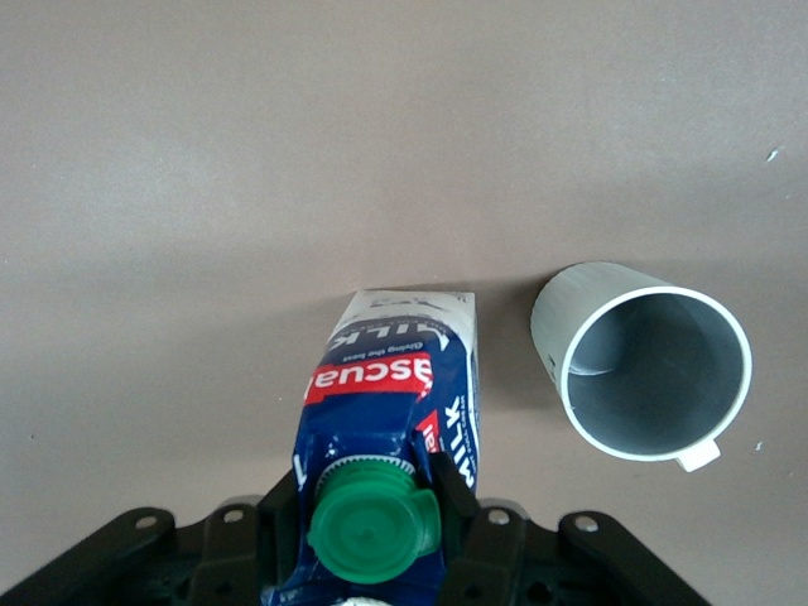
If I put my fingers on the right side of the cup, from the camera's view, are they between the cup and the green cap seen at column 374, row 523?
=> no
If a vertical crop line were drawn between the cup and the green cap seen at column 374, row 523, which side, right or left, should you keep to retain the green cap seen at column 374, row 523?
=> left
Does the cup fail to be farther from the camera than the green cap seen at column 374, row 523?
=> no
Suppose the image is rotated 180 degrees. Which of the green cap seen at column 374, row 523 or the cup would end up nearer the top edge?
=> the green cap
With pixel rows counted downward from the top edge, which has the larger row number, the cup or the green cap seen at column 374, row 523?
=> the green cap
